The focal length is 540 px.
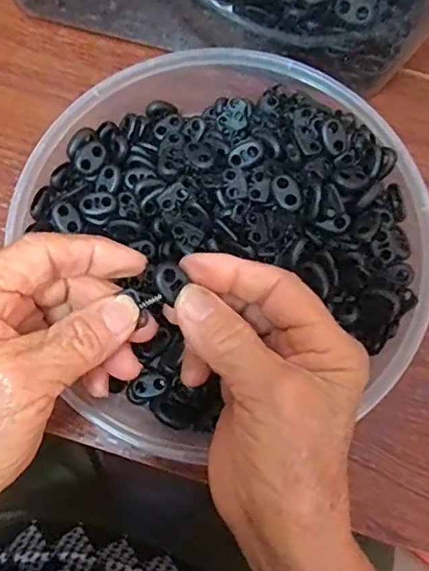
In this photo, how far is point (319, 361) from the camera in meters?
0.218

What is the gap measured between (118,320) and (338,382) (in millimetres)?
91

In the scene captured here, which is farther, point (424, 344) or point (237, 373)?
point (424, 344)

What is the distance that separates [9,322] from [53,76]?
0.215 metres

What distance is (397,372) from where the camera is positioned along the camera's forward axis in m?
0.279

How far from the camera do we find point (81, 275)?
225mm

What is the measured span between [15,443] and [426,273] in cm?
21.8

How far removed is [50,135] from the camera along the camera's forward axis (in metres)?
0.300

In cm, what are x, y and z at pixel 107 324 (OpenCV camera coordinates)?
(-4.4, 1.6, 22.2)

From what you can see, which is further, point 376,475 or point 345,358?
point 376,475

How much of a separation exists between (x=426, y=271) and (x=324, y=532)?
6.00 inches

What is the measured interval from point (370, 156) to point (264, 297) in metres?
0.121

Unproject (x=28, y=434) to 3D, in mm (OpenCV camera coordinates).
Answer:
(-68, 55, 197)

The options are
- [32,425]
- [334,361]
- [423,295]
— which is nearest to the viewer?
[32,425]

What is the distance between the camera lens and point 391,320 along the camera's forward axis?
0.945ft

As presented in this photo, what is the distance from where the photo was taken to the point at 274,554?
0.683ft

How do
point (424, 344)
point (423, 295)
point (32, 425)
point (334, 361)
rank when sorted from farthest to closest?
1. point (424, 344)
2. point (423, 295)
3. point (334, 361)
4. point (32, 425)

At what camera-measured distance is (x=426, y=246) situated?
29.6 cm

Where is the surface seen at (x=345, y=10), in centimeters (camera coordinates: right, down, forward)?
(6.8, -14.2, 28.2)

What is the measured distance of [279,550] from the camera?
20.6 cm

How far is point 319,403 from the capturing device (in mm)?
206

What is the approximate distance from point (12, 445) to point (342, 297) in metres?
0.178
